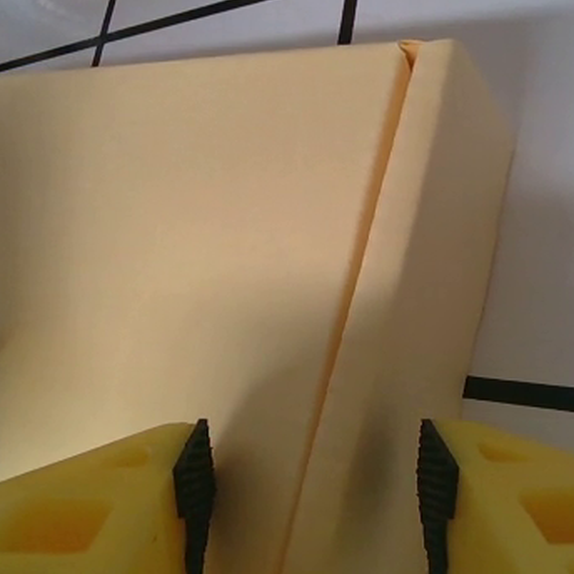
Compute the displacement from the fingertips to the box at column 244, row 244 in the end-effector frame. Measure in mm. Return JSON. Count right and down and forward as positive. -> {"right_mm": -11, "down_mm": -20, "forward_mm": 25}
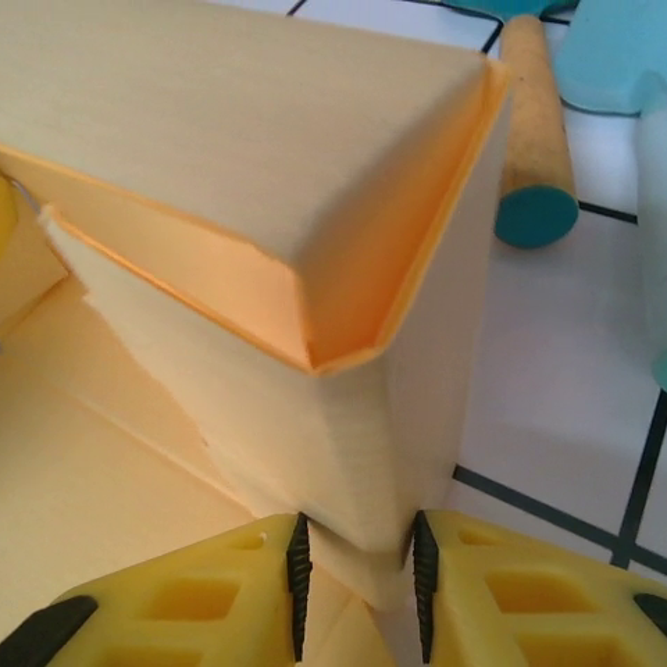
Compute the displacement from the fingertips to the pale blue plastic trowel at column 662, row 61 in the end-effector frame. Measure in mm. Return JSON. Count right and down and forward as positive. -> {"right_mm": 110, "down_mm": -74, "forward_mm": 154}
